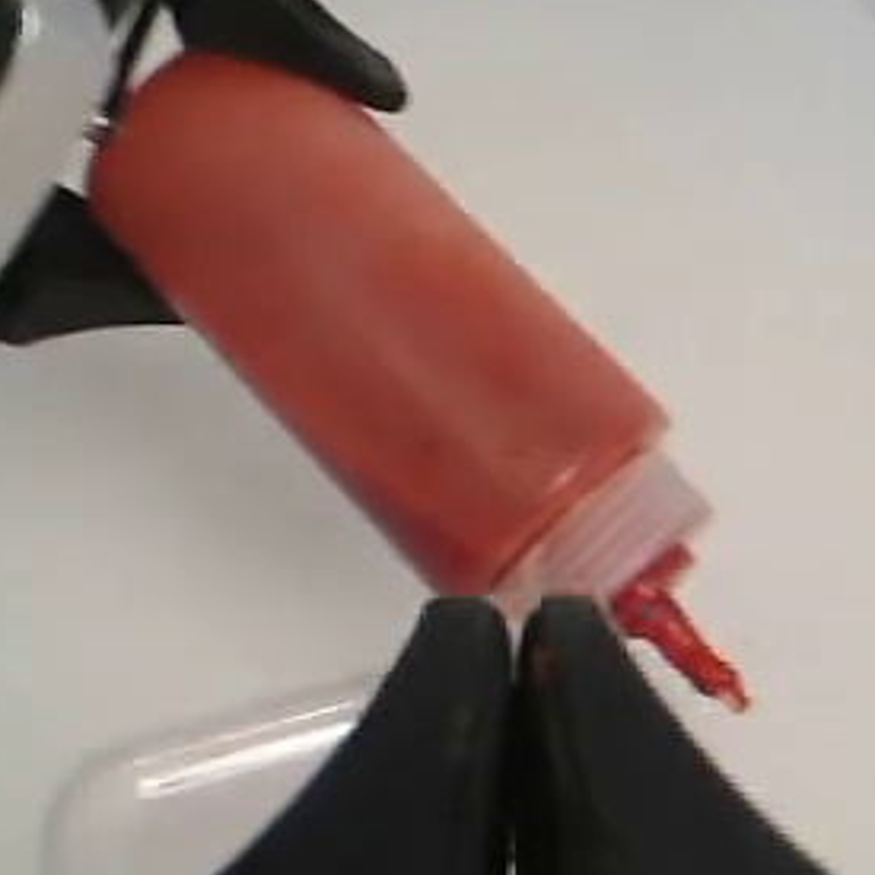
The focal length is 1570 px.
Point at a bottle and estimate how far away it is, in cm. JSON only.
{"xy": [478, 424], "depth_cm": 30.4}
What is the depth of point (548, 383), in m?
0.309
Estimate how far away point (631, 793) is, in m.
0.086
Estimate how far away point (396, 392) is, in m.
0.311
